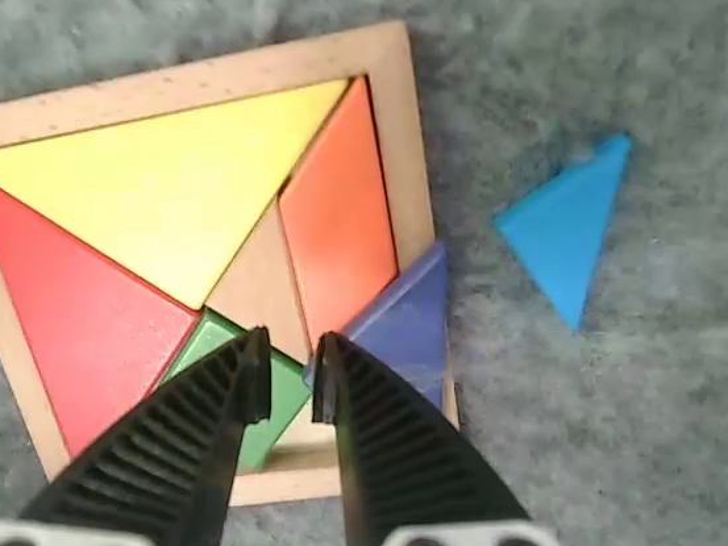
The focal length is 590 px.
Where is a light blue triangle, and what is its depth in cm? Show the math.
Pixel: (553, 229)
Endpoints: (512, 206), (603, 232)
Size in pixels = √((603 − 512)² + (232 − 206)²) = 95 px
True size ≈ 2.2 cm
Distance from the camera = focal length × true size / size in pixels = 590 × 2.2 / 95 = 13.7 cm
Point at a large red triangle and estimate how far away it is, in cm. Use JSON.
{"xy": [103, 333], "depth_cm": 16.4}
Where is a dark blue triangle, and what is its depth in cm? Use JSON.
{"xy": [402, 326], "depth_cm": 15.3}
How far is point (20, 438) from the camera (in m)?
0.190
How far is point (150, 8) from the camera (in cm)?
14.4
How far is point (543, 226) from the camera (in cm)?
14.4
